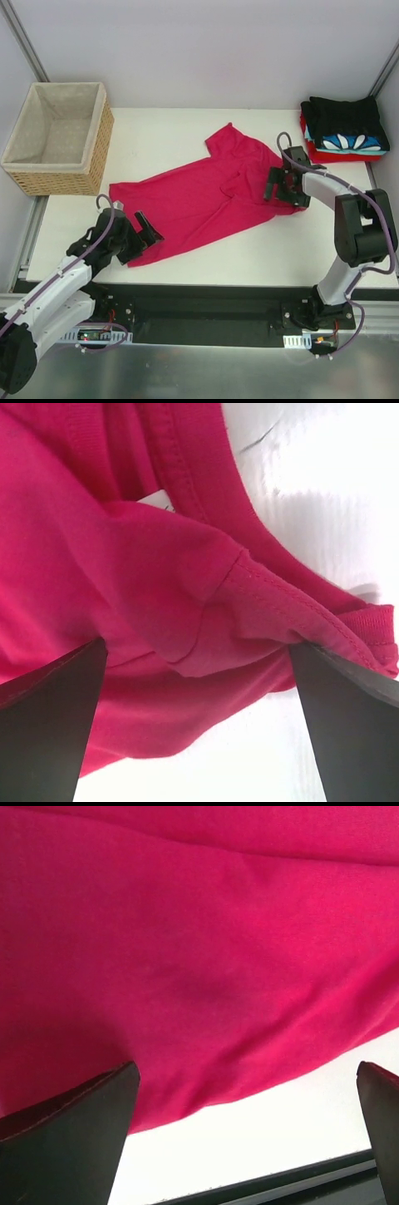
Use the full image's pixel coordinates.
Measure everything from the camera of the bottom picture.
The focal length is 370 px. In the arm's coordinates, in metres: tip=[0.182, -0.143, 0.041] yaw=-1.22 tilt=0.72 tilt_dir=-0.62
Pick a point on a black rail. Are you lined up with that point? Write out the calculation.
Black rail: pixel (258, 1191)
Spot straight below the gripper: (210, 1040)
Error right in the image: about 0.032 m
Error up in the image: about -0.134 m
Image right, in the arm's axes = (cos(yaw), sin(yaw)) = (cos(-1.22), sin(-1.22)) = (0.344, -0.939)
Image up, in the arm's axes = (-sin(yaw), cos(yaw)) = (0.939, 0.344)
Move = error right * image right + error up * image up = 0.032 * (0.344, -0.939) + (-0.134) * (0.939, 0.344) = (-0.115, -0.076) m
New position = tip + move = (0.182, -0.143) + (-0.115, -0.076) = (0.067, -0.219) m
Length of the move = sqrt((-0.115)^2 + (-0.076)^2) = 0.138 m
Lined up (within 0.02 m)? 0.138 >= 0.02, so no
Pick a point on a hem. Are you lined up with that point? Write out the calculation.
Hem: pixel (229, 1097)
Spot straight below the gripper: (210, 1040)
Error right in the image: about 0.009 m
Error up in the image: about -0.037 m
Image right, in the arm's axes = (cos(yaw), sin(yaw)) = (cos(-1.22), sin(-1.22)) = (0.344, -0.939)
Image up, in the arm's axes = (-sin(yaw), cos(yaw)) = (0.939, 0.344)
Move = error right * image right + error up * image up = 0.009 * (0.344, -0.939) + (-0.037) * (0.939, 0.344) = (-0.032, -0.021) m
New position = tip + move = (0.182, -0.143) + (-0.032, -0.021) = (0.150, -0.164) m
Length of the move = sqrt((-0.032)^2 + (-0.021)^2) = 0.038 m
Lined up (within 0.02 m)? 0.038 >= 0.02, so no
